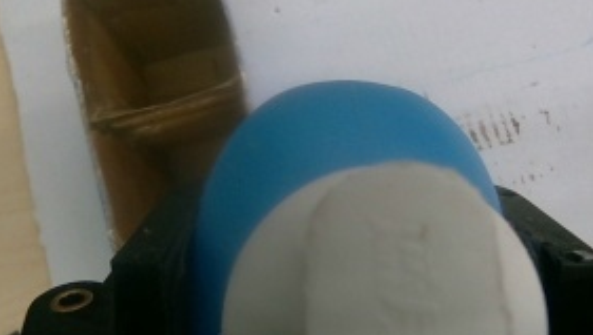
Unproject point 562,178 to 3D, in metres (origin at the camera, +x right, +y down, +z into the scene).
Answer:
(0.267, 0.011, 0.460)

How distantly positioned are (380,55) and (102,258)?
343 mm

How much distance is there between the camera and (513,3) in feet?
1.563

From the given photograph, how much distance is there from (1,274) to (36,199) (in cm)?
8.7

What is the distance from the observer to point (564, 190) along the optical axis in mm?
459

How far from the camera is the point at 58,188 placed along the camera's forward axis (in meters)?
0.452

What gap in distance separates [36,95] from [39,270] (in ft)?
0.581

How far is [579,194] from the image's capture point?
1.507 feet

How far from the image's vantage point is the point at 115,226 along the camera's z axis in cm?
28.4

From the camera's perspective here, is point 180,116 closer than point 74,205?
Yes

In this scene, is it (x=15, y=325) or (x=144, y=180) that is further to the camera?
(x=15, y=325)

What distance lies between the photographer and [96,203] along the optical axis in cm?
45.1

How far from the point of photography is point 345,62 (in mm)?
466

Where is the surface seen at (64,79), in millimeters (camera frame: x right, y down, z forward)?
(-236, -90, 463)

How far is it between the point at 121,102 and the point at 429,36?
30.7 cm

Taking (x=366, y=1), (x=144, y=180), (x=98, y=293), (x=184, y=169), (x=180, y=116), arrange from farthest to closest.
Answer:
(x=366, y=1) > (x=184, y=169) > (x=144, y=180) > (x=180, y=116) > (x=98, y=293)

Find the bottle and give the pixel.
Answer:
(340, 274)

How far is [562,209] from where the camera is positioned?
0.457 m
